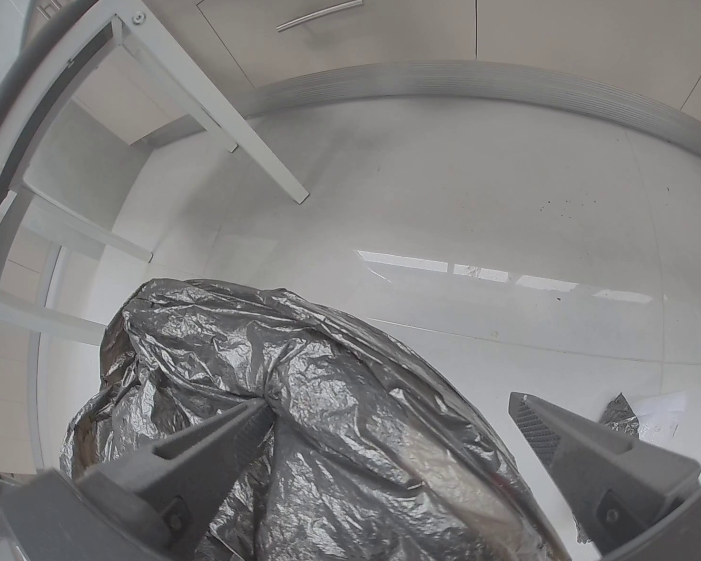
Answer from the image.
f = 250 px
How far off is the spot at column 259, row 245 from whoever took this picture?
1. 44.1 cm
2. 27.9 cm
1

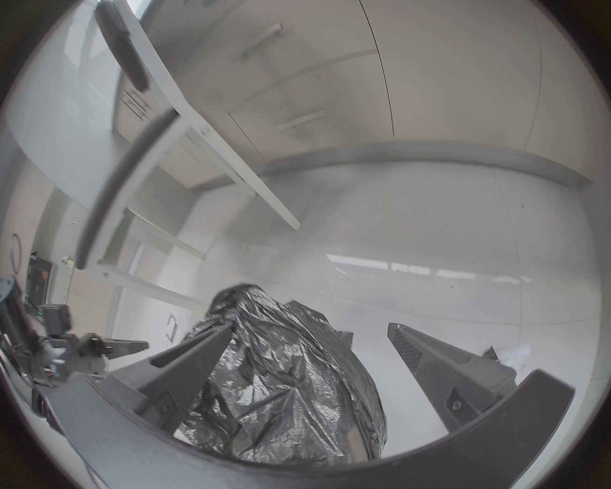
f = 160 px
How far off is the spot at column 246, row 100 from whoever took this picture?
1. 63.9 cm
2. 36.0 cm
2

